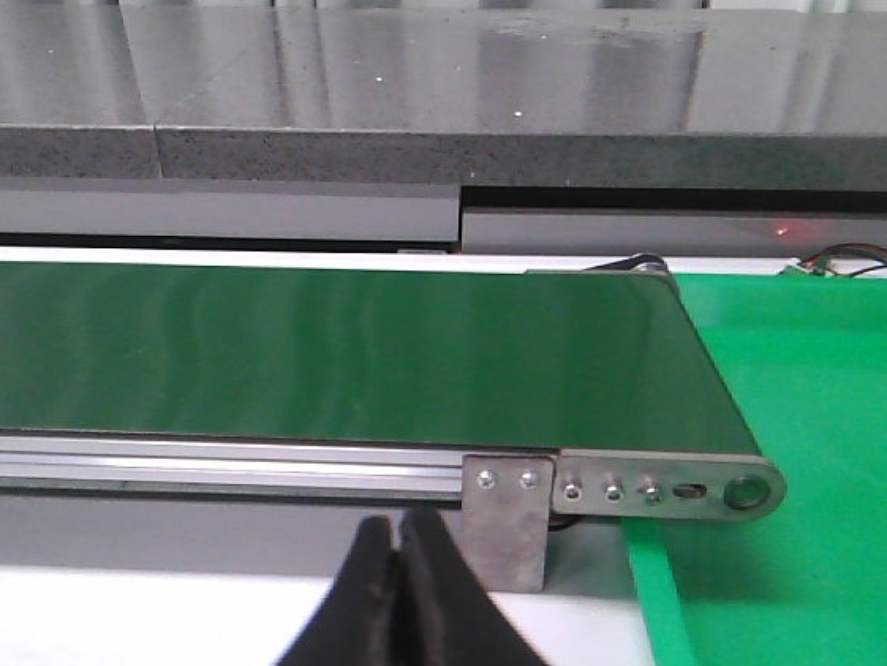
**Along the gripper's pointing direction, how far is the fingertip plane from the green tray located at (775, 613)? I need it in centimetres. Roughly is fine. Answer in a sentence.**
The fingertips would come level with the green tray located at (775, 613) after a forward move of 16 centimetres.

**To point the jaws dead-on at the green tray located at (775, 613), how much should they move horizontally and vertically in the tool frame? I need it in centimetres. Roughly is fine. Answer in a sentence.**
In the gripper's frame, pointing the fingers straight at the green tray located at (775, 613) calls for a shift of 14 centimetres right and 13 centimetres down.

